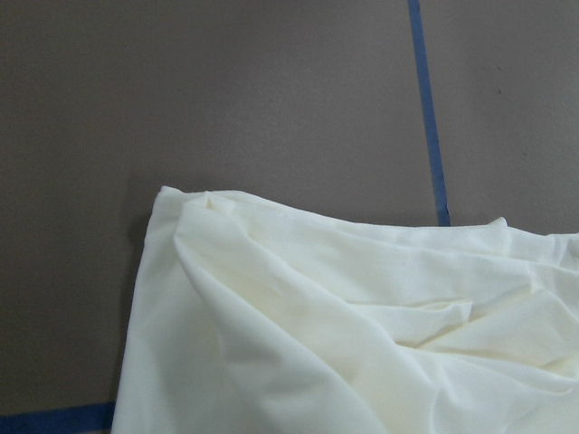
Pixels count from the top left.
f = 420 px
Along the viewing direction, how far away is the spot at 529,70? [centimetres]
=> It's 33.5 centimetres away.
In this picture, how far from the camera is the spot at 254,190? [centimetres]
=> Roughly 21.2 centimetres from the viewpoint.
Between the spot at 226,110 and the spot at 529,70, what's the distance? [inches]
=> 10.3 inches
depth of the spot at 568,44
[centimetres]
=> The spot at 568,44 sits about 36.8 centimetres away.
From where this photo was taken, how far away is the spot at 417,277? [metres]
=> That's 0.224 metres.
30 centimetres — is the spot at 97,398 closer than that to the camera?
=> yes
